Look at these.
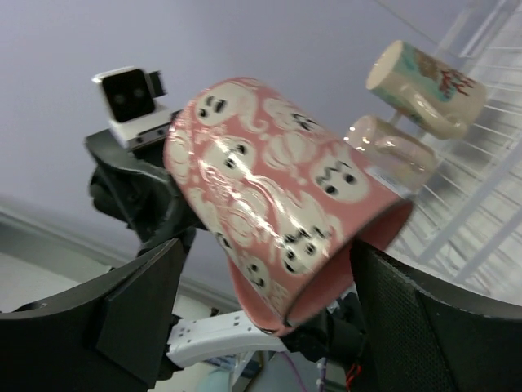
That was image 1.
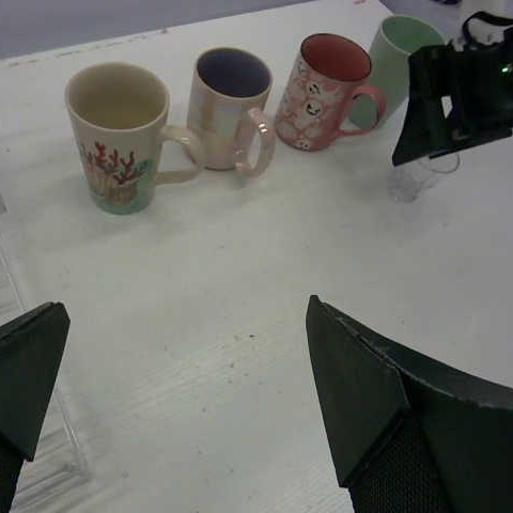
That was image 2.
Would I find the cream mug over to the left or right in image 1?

Right.

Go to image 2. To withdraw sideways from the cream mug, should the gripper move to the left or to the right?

Right.

